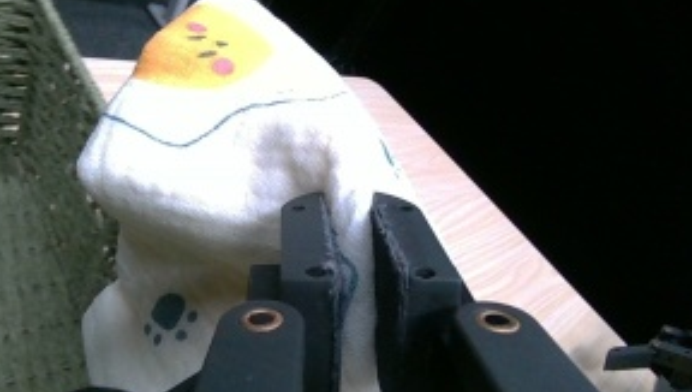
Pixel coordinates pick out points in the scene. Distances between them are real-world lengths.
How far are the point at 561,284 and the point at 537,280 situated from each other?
40 millimetres

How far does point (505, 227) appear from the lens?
641 millimetres

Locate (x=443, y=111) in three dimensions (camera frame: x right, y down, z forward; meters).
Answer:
(0.278, -0.243, 1.538)

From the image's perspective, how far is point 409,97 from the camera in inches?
63.51

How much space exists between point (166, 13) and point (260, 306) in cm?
198.4

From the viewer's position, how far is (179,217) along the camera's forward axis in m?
0.116

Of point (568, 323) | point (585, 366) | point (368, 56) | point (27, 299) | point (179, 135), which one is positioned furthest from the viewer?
point (368, 56)

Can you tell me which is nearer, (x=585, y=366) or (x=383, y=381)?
(x=383, y=381)

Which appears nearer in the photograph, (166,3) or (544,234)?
(544,234)

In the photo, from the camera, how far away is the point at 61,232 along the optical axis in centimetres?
28.2

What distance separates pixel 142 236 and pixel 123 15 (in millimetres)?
1930

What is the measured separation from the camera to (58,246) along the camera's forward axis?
28.7 centimetres

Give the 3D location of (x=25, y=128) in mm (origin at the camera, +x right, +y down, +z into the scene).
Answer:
(-201, -42, 309)

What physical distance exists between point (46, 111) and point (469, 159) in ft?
4.327

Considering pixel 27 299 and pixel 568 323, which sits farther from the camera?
pixel 568 323

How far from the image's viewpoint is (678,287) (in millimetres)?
1196

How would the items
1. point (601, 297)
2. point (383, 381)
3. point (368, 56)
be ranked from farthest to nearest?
point (368, 56) → point (601, 297) → point (383, 381)

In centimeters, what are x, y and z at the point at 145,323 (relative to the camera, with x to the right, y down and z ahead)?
(-5.7, 3.6, 14.2)

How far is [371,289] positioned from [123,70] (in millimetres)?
433

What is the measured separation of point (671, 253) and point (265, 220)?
1313 millimetres

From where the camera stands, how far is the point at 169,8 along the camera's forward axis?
71.52 inches

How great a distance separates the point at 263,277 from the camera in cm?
8.7

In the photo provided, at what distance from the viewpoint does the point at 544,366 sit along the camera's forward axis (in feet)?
0.207
